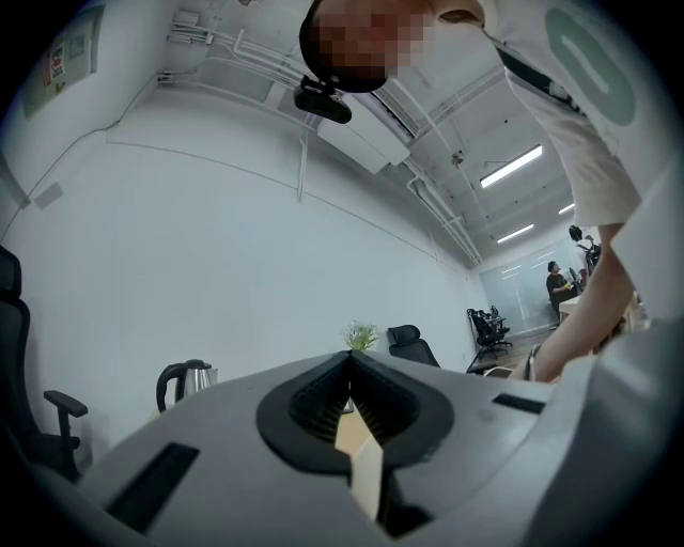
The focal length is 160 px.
Q: Which object lies further away from the lens, the spot at x=424, y=227 or the spot at x=401, y=272?
A: The spot at x=424, y=227.
Q: Let me know the depth of the spot at x=416, y=254.
A: 2.02 m.
Q: Depth to the spot at x=466, y=156, please.
A: 2.01 m.
Q: Tell me how far into the scene the spot at x=430, y=155 sits, measured from the camera.
A: 2.13 m.
Q: How far off is the spot at x=234, y=147 from whoever took this picture?
A: 0.88 m.
Q: How far into the scene is the spot at x=219, y=149, counting from the camera?
A: 0.80 m.
